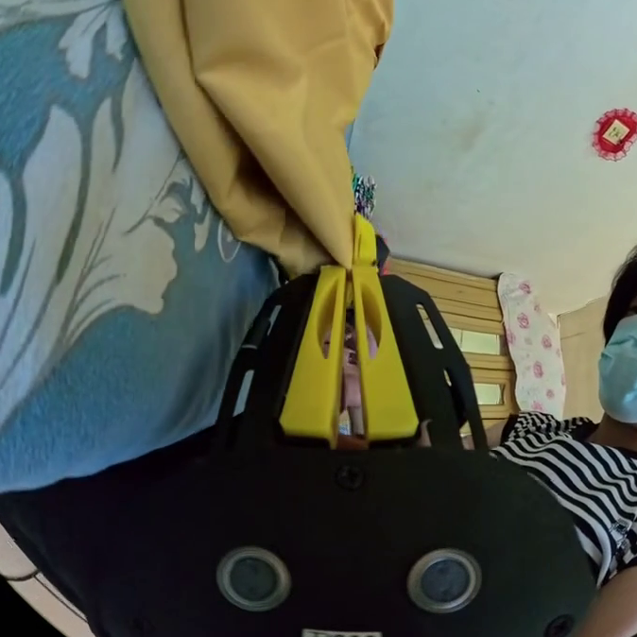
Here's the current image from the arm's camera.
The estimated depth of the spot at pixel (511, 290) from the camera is 179.1 cm.
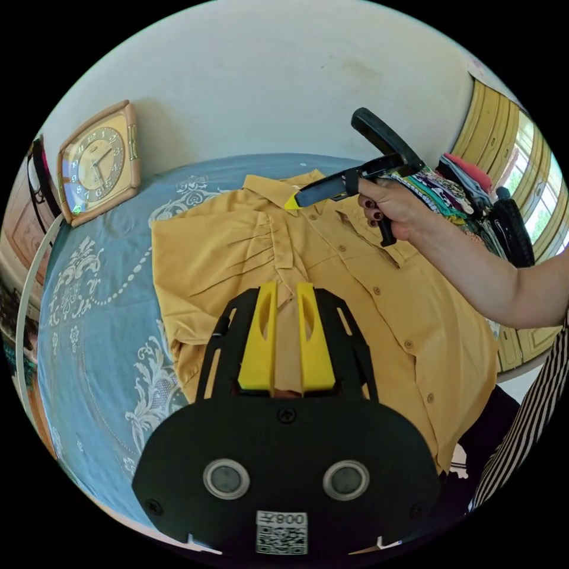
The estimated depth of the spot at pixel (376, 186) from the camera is 15.0 cm.
